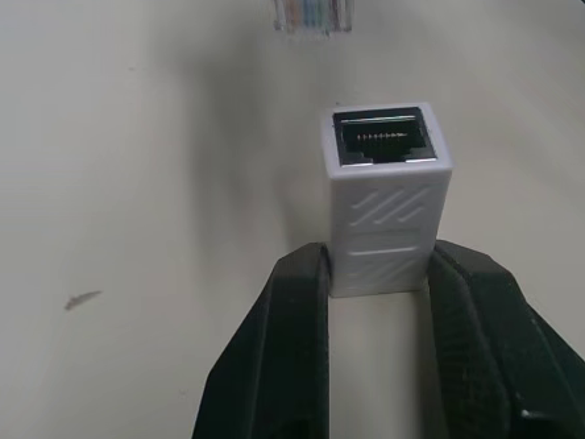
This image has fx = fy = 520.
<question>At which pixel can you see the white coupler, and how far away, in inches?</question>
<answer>x=385, y=203, 3.4 inches</answer>
